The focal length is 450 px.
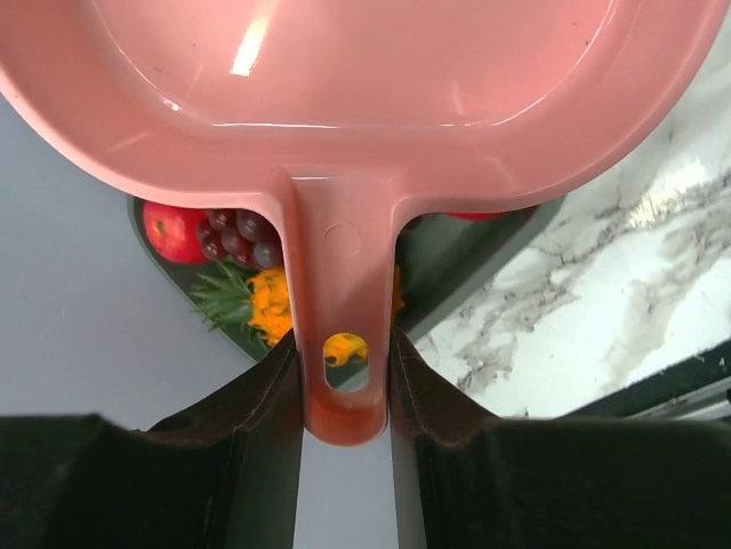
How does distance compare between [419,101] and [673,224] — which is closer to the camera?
[419,101]

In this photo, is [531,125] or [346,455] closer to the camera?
[531,125]

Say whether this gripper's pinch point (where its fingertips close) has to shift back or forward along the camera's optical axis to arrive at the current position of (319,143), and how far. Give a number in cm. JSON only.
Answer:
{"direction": "back", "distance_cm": 3.1}

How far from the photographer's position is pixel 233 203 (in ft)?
0.333

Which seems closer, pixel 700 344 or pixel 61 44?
pixel 61 44

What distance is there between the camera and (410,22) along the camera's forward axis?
0.108m

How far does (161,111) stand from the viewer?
0.380 feet

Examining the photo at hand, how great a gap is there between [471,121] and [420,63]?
0.020m

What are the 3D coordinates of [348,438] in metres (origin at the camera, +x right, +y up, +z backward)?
(-0.006, -0.047, -0.133)

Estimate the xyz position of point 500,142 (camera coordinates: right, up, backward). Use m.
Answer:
(0.034, 0.036, -0.115)

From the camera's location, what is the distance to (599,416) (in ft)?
1.094

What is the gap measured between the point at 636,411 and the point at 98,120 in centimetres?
36.0

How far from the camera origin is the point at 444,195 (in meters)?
0.101

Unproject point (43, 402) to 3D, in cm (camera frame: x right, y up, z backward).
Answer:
(-25.5, -9.6, -34.7)

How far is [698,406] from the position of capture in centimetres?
29.1

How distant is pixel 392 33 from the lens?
110mm

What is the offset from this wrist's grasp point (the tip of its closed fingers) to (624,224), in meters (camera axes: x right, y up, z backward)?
(0.152, 0.050, -0.104)

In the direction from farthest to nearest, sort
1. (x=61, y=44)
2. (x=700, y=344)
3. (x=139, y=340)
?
(x=139, y=340), (x=700, y=344), (x=61, y=44)

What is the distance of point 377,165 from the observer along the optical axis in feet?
0.355

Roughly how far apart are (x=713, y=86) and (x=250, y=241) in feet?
0.821

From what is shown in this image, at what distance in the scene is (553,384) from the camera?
0.337m

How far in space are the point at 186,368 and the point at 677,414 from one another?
393mm

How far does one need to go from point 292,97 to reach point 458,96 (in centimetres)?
4.4

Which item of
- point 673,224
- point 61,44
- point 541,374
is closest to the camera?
point 61,44

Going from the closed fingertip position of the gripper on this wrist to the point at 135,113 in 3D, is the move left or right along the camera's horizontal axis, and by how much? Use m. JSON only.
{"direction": "left", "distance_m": 0.052}

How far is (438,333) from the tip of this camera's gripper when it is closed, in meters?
0.232

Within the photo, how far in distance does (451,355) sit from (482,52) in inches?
11.56
